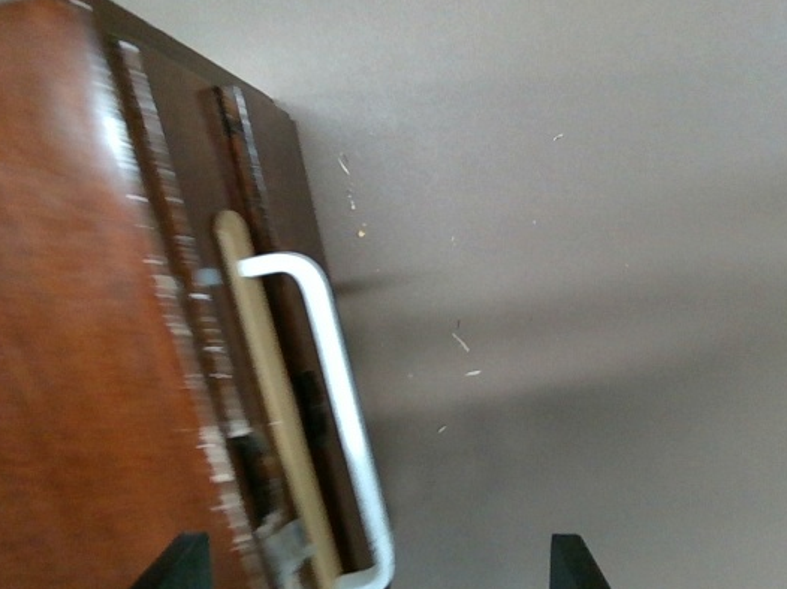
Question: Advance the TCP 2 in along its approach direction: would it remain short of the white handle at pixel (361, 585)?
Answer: yes

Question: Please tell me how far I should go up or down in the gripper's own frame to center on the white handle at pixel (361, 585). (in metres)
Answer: 0.064 m down

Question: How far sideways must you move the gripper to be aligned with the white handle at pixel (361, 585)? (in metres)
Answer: 0.016 m left

